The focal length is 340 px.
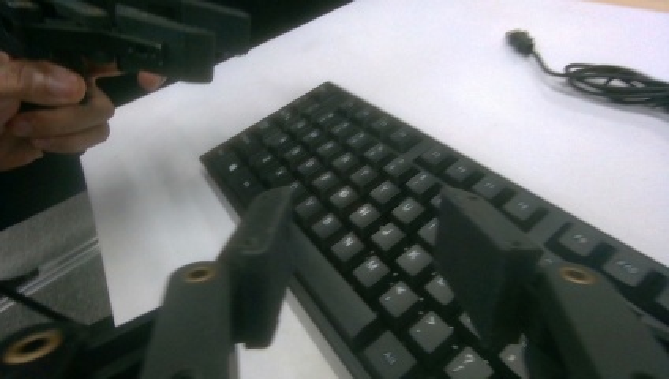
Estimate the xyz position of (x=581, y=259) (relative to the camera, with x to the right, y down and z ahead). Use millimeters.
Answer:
(107, 30, 148)

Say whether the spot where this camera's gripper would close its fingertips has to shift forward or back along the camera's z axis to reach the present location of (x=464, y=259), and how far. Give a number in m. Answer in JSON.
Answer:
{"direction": "back", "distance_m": 0.029}

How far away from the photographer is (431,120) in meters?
0.27

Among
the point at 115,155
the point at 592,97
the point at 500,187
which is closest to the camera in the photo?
the point at 500,187

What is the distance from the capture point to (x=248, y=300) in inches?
2.83

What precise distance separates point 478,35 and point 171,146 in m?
0.32

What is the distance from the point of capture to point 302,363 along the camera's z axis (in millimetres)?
161

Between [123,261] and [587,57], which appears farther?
[587,57]

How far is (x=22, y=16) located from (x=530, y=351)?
0.21 m

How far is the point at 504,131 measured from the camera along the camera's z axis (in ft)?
0.80

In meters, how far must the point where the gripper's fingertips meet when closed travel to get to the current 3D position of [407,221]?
0.07

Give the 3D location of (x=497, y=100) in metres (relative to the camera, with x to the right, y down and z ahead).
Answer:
(0.129, -0.070, 0.268)

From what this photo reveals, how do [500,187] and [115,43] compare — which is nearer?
[115,43]

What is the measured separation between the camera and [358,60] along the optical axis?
1.159 feet

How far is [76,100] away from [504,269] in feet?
0.76

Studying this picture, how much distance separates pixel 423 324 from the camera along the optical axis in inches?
5.62

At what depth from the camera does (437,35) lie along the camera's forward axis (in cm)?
35.9

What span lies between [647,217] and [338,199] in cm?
16.3

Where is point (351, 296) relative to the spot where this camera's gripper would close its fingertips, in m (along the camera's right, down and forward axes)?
(-0.001, 0.043, 0.047)

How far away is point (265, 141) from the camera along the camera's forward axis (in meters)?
0.25

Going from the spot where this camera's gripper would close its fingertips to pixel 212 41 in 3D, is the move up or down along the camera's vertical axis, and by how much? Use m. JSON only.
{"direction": "up", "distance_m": 0.074}

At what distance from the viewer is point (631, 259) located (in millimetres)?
142

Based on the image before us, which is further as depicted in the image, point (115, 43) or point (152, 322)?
point (115, 43)

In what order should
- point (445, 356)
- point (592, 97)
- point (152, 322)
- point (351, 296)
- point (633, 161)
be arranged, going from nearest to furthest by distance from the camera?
point (152, 322) → point (445, 356) → point (351, 296) → point (633, 161) → point (592, 97)

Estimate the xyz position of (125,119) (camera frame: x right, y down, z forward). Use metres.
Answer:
(-0.219, -0.074, 0.358)

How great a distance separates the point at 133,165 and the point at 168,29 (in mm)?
190

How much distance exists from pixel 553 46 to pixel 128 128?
1.350 feet
